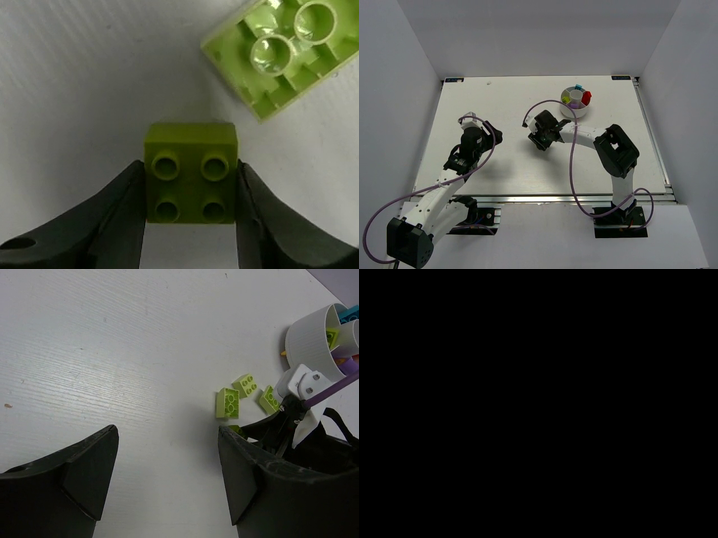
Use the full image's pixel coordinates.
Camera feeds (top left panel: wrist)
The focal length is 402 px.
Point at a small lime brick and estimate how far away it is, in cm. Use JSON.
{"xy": [191, 161], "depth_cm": 13.4}
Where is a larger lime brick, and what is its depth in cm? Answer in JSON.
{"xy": [293, 32], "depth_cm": 12.2}
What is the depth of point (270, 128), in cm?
15.2
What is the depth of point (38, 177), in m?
0.157
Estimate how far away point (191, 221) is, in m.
0.140
